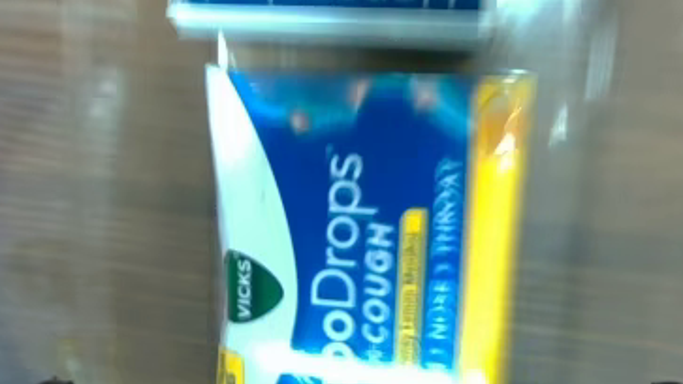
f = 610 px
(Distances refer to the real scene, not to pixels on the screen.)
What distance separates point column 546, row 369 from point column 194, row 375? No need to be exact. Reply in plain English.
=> approx 117 millimetres
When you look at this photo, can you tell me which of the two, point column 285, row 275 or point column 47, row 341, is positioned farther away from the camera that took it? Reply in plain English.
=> I'd go with point column 47, row 341.
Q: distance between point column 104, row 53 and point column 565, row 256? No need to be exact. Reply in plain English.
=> Roughly 157 millimetres in a straight line.
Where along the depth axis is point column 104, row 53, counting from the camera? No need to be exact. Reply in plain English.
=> 195 millimetres.
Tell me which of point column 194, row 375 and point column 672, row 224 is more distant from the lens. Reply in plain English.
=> The more distant is point column 194, row 375.
